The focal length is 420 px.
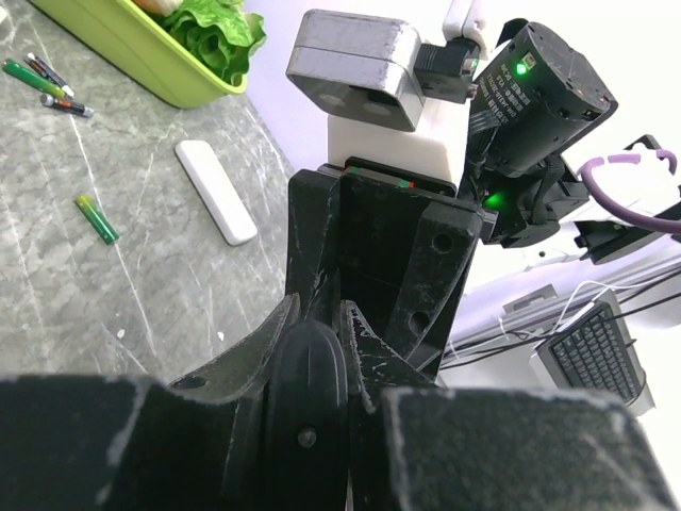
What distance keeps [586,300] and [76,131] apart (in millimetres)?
783

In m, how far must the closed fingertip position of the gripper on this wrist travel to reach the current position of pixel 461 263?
0.053

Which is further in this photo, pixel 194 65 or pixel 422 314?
pixel 194 65

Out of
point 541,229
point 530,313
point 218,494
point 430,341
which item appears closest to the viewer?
point 218,494

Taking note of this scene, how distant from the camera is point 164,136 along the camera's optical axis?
1.553 feet

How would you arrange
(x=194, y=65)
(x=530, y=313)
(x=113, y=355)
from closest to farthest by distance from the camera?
(x=113, y=355) → (x=194, y=65) → (x=530, y=313)

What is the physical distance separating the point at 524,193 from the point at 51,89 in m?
0.388

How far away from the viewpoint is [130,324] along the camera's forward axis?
1.068ft

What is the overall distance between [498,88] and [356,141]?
0.079 metres

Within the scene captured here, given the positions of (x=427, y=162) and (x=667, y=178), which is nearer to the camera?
(x=427, y=162)

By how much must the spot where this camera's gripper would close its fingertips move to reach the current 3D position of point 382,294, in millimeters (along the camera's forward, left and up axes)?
(46, -26, 1)

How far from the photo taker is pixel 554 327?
2.388 ft

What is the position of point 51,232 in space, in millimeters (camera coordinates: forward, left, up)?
(303, 211, 19)

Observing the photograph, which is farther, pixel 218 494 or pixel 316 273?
pixel 316 273

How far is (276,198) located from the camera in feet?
2.146

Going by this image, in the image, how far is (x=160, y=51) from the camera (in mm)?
430

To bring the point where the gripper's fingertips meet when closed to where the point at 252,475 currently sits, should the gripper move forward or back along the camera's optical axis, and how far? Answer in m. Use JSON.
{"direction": "back", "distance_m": 0.095}

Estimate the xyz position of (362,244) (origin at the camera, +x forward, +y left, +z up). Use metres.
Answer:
(0.185, -0.010, 0.006)

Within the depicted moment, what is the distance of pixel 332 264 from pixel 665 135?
765 mm

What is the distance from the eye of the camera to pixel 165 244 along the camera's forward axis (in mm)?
398

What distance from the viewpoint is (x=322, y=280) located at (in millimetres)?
183

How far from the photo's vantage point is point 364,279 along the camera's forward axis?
19.5 cm

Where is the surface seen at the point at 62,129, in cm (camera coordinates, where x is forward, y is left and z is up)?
(35.4, 23.8, 11.1)

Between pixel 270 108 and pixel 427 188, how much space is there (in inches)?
26.55

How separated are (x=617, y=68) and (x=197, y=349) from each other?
749 millimetres

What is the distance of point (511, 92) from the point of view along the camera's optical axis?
191mm

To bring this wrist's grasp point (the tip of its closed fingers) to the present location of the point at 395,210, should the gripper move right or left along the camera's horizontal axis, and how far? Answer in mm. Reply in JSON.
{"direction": "right", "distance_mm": 29}
